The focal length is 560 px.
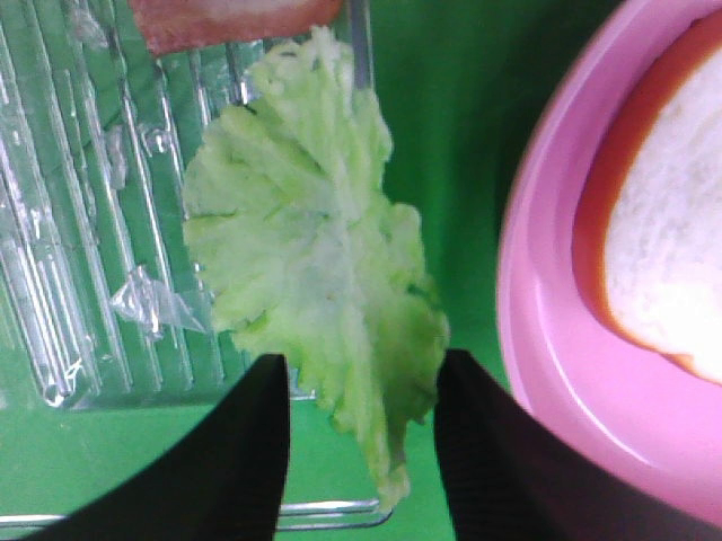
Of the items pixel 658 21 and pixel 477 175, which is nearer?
pixel 658 21

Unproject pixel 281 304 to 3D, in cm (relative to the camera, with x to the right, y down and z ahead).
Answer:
(-2.4, 1.9, 17.4)

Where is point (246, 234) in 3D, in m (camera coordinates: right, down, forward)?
(-0.034, -0.003, 0.169)

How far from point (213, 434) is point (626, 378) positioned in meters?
0.148

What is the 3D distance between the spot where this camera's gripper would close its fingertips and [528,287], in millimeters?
67

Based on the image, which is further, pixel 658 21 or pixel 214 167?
pixel 214 167

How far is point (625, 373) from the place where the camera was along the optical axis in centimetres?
18.3

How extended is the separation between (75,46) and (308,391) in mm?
128

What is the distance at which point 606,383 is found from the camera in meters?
0.182

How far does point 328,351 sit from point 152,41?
0.103 meters

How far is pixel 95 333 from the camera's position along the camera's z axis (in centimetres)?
19.0

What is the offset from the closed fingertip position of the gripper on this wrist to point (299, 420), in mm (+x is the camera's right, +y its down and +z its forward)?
(-22, 32, 82)

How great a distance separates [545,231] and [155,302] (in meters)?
0.126

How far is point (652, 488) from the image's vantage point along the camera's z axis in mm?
184

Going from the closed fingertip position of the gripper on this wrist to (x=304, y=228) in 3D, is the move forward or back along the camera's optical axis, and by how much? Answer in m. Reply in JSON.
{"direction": "forward", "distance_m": 0.038}

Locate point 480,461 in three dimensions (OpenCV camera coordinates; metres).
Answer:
(0.019, 0.033, 0.087)

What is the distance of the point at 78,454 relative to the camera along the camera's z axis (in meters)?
0.210

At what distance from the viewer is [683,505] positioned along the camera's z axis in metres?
0.186

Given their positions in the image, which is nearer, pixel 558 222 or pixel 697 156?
pixel 697 156

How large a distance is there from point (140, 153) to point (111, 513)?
126mm

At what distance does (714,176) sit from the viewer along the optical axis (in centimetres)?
14.4

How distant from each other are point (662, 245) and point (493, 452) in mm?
99

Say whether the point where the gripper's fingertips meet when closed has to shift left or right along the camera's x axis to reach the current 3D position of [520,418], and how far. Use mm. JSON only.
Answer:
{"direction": "right", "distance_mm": 26}

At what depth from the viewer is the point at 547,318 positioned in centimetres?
17.0

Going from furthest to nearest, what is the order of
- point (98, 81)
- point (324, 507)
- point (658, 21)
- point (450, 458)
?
point (324, 507)
point (98, 81)
point (658, 21)
point (450, 458)

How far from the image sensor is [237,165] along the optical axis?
16.3 centimetres

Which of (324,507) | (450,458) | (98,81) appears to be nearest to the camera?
(450,458)
